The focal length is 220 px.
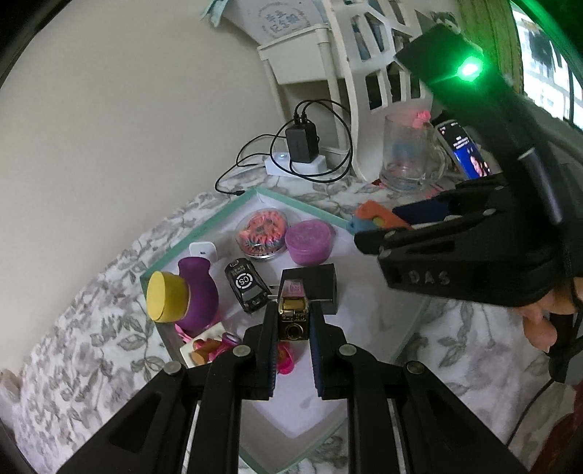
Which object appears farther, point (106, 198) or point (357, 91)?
point (106, 198)

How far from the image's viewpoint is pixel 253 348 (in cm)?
8.2

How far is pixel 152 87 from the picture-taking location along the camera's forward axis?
0.300 metres

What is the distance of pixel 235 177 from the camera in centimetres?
45.4

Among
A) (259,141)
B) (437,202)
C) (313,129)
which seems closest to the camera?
(437,202)

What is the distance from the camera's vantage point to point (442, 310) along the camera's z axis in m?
0.172

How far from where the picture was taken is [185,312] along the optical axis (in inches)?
6.92

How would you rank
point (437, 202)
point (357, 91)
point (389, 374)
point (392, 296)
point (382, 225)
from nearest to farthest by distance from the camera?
point (389, 374), point (437, 202), point (382, 225), point (392, 296), point (357, 91)

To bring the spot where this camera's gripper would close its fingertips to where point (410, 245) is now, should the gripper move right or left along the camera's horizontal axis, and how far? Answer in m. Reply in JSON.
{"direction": "right", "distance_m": 0.057}

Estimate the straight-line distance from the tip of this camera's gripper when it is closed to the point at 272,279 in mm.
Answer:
115

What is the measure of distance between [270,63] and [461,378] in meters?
0.634

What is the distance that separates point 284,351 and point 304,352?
0.029 meters

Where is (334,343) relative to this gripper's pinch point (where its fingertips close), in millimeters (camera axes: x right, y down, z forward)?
(18, 3, -47)

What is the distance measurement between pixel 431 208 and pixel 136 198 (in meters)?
0.514

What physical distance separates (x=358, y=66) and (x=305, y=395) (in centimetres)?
41.7

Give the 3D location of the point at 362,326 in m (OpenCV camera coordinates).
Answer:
(0.064, 0.068, 0.185)

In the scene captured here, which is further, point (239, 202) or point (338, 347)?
point (239, 202)

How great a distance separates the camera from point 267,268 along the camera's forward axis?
25.7cm

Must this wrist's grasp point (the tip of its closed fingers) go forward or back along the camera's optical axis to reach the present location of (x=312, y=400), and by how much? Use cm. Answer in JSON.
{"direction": "forward", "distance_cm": 1.9}

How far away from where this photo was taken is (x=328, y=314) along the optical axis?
20.0 centimetres

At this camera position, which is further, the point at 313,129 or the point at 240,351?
the point at 313,129

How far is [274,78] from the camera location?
16.77 inches

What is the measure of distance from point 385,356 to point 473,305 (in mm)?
109

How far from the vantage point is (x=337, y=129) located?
0.388m

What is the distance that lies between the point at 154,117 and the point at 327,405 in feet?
1.773

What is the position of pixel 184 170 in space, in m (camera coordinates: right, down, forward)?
(-0.239, -0.179, 0.441)

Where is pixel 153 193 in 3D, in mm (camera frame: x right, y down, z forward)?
(-303, -125, 416)
